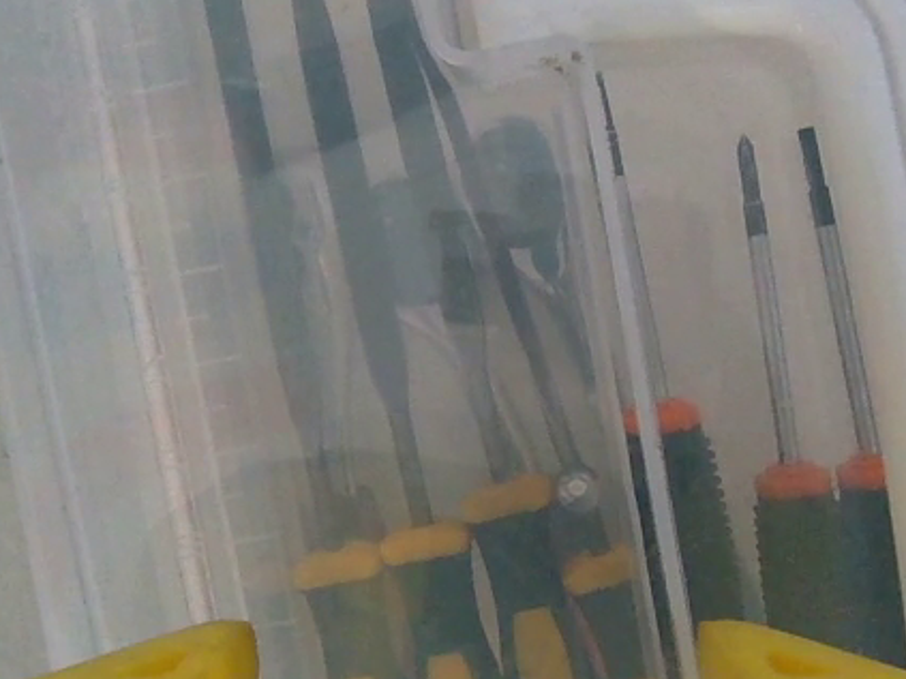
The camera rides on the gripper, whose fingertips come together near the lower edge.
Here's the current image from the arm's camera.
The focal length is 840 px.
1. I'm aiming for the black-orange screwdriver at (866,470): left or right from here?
It's right for the black-orange screwdriver at (866,470).
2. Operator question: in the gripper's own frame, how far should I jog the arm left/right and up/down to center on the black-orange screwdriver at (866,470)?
Go 119 millimetres right and 70 millimetres down.
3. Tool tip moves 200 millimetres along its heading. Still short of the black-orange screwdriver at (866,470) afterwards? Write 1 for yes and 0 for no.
0
